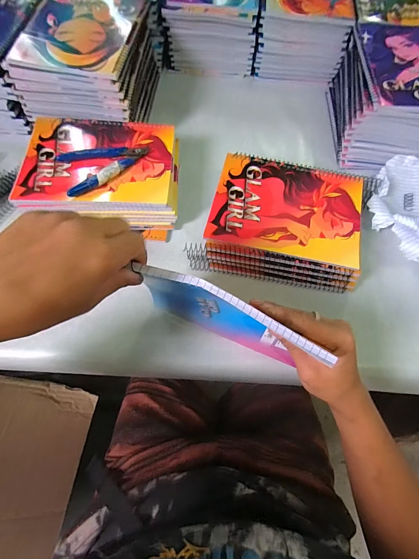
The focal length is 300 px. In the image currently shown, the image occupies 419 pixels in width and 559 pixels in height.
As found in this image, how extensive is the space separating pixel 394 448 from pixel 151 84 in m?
0.648

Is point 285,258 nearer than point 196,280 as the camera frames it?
No

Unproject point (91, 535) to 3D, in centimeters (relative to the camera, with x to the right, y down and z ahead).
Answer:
(-14.3, 31.4, 37.6)

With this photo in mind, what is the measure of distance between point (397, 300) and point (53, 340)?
1.467ft

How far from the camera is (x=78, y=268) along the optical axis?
191mm

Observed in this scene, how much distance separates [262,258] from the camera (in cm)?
37.0

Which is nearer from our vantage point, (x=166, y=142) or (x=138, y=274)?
(x=138, y=274)

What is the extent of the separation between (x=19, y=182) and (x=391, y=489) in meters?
0.543

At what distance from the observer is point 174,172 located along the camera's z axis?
17.07 inches

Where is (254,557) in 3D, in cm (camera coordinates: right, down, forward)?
(3.8, 23.0, 24.3)

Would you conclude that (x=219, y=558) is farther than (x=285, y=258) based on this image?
No

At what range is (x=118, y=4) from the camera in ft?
1.528

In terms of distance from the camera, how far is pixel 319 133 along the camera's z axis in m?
0.513

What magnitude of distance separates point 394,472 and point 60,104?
0.608 meters

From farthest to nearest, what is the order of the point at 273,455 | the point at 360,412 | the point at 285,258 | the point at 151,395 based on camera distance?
the point at 151,395
the point at 273,455
the point at 285,258
the point at 360,412

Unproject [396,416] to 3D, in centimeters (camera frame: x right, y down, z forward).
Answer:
(44.8, 32.7, 67.6)

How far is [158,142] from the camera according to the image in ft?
1.415

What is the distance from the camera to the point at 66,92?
0.431 m

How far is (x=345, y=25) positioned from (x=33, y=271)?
60.3cm

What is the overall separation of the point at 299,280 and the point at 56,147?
1.253 ft

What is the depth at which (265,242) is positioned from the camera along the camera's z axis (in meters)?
0.369

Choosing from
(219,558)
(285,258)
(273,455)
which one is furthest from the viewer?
(273,455)

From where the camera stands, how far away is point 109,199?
39.1 cm
